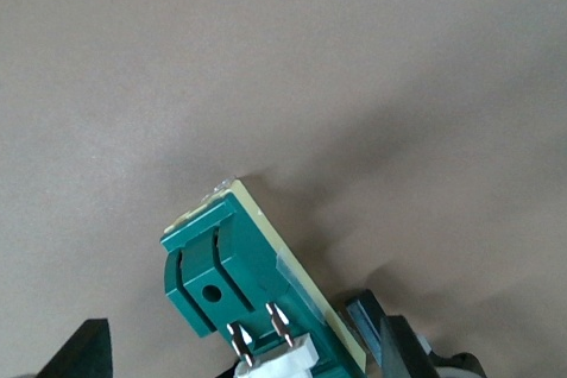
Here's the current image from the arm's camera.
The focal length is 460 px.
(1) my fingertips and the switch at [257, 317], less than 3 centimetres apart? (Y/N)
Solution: N
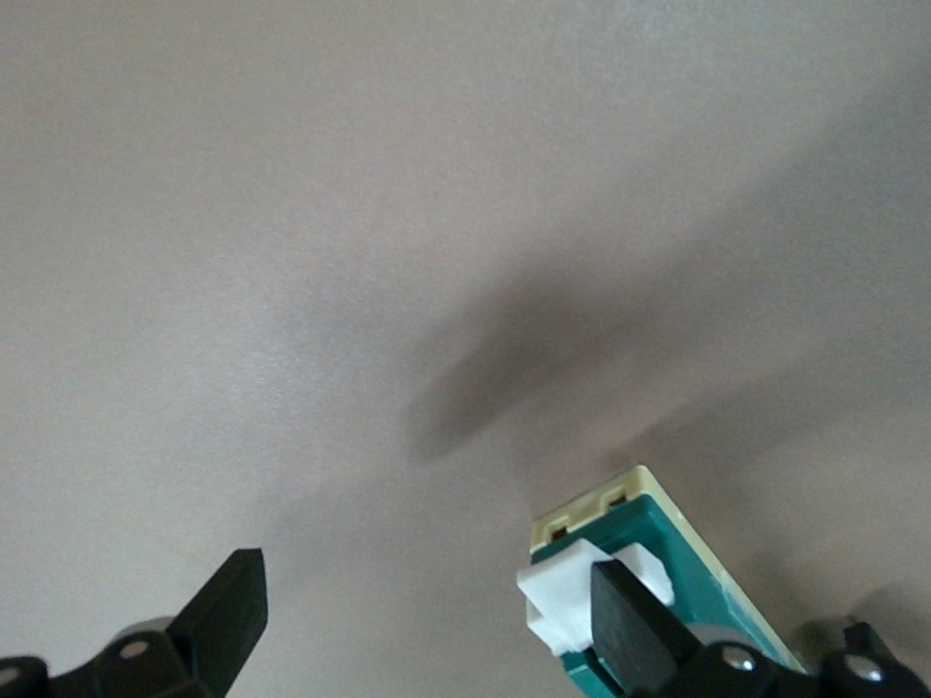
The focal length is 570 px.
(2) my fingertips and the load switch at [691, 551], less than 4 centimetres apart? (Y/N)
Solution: N
